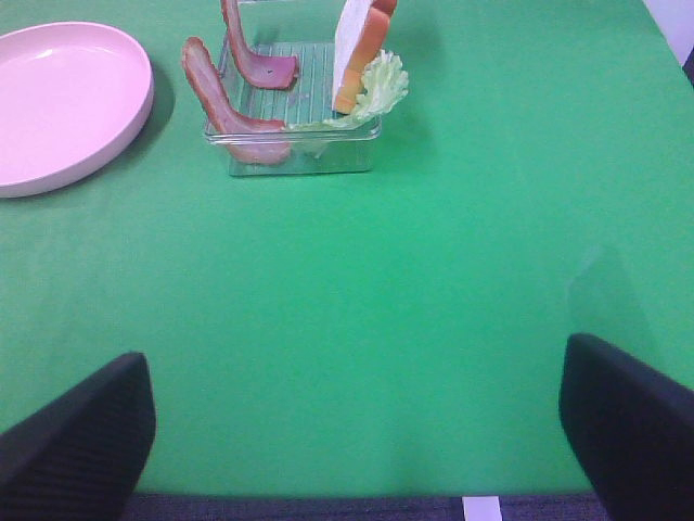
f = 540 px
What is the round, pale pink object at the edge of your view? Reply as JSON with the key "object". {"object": "plate"}
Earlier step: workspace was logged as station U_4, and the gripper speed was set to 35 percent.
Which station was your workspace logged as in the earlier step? Station U_4
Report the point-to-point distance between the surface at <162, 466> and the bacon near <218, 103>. It comes to 0.258 m.
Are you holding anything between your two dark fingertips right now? No, nothing.
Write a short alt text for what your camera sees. A clear container of toy food and a pink plate sit at the far side of a green tabletop.
